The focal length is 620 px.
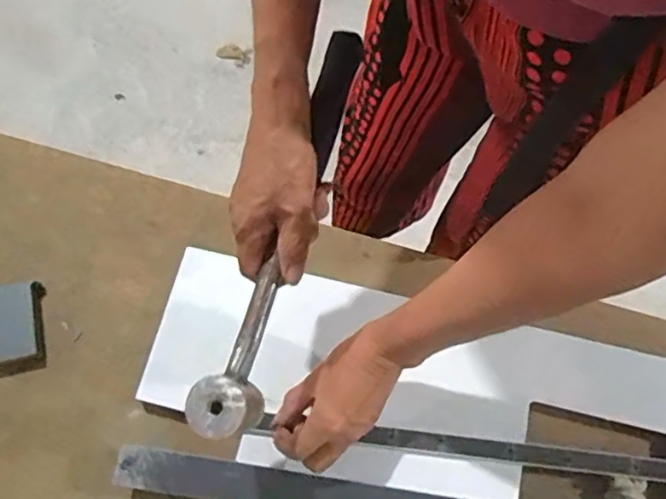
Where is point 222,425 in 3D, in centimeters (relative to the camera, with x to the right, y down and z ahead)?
(-7.0, 11.1, 39.4)

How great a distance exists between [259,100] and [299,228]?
0.285 feet

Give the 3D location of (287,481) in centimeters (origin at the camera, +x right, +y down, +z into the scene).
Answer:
(-3.8, 19.2, 51.7)

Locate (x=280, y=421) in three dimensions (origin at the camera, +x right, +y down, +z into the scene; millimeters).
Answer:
(-43, 141, 512)

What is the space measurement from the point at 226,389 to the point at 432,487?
223 mm

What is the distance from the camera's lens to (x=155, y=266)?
600 mm

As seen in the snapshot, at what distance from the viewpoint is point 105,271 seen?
0.599 meters

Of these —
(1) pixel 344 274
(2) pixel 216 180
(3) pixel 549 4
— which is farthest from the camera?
(2) pixel 216 180

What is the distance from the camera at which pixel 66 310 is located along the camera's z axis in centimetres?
58.4

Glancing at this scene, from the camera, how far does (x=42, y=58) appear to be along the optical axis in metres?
1.342

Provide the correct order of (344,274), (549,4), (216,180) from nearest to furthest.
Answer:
(549,4), (344,274), (216,180)

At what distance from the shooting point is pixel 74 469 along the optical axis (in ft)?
1.793

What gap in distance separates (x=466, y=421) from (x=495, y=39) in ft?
1.072

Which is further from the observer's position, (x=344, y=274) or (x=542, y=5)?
(x=344, y=274)

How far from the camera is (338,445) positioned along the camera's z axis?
48.3cm

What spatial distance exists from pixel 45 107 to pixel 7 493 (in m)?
0.967

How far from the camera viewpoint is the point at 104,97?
1.323 meters

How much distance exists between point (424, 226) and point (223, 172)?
0.452 metres

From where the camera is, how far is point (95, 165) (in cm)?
63.1

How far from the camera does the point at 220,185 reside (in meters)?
1.294

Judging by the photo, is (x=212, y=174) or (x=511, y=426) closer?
(x=511, y=426)

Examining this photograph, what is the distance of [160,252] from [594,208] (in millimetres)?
425

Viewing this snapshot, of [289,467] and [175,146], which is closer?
[289,467]
